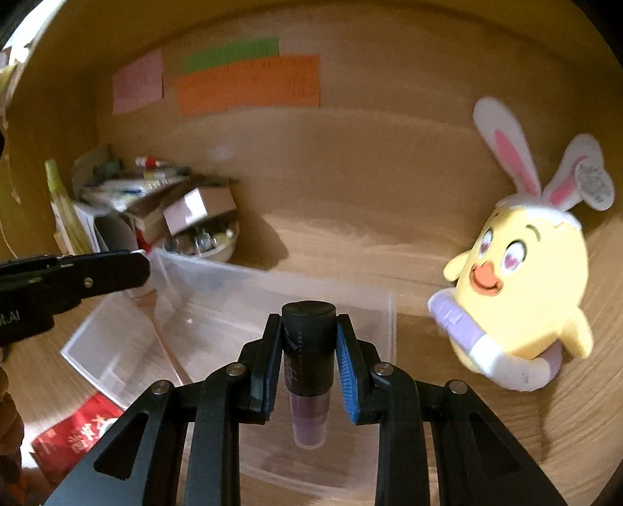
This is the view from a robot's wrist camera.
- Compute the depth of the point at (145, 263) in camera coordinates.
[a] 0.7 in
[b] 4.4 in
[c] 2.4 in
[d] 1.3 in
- [b]
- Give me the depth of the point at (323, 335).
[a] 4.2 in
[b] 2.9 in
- [a]
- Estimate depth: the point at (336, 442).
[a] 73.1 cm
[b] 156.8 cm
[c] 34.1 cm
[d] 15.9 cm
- [d]
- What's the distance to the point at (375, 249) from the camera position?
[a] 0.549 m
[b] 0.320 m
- [b]
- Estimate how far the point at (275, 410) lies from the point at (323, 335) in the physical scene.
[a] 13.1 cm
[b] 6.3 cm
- [a]
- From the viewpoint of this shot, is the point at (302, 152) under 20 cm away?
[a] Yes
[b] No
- [b]
